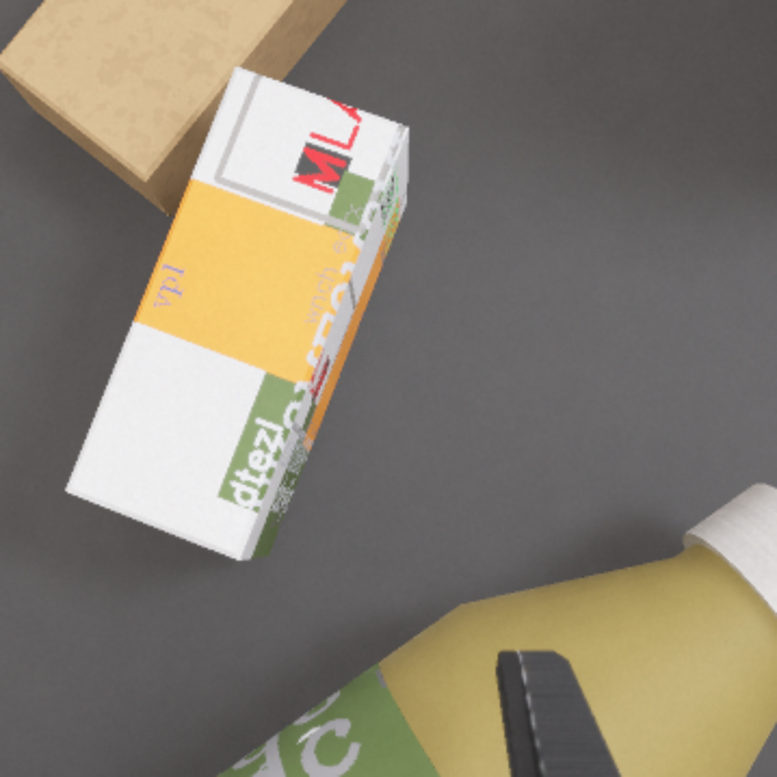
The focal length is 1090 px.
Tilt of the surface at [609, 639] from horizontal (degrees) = 41
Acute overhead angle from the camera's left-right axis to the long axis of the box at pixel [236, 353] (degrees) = 69
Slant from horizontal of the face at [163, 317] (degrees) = 0
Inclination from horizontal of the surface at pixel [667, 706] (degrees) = 23
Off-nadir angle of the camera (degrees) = 8
